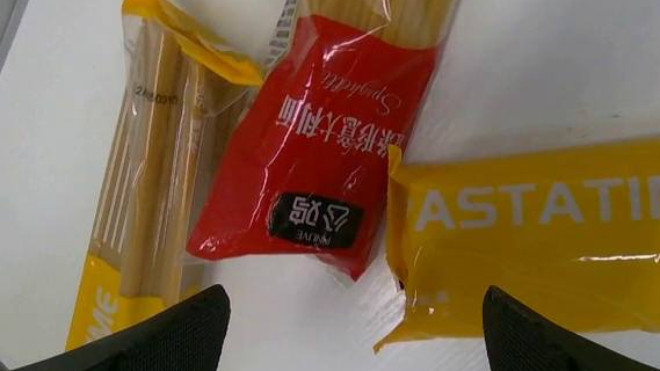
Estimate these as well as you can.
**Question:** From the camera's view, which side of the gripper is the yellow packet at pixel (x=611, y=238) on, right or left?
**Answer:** right

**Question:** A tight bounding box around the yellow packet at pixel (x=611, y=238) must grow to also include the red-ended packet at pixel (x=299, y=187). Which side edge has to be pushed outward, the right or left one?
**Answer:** left

